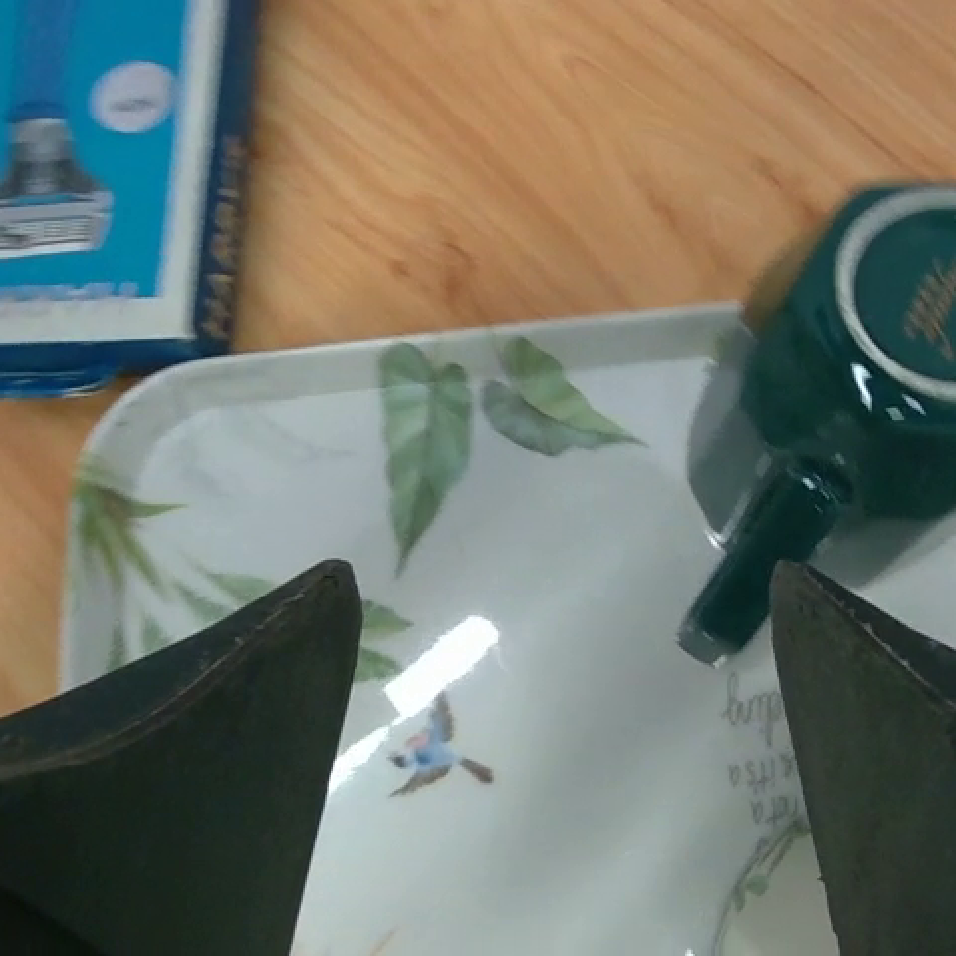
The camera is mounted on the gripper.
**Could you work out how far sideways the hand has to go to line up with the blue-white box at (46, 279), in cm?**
Left by 16.4 cm.

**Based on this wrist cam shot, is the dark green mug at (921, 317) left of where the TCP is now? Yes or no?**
No.

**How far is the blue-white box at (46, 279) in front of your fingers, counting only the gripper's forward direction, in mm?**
142 mm.

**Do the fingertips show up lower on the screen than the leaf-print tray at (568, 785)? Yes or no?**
No.

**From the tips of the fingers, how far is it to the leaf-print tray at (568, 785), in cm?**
13.1 cm.

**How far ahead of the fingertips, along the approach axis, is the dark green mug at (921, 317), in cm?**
5.3 cm.

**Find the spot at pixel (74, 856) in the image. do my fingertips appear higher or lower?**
Higher.

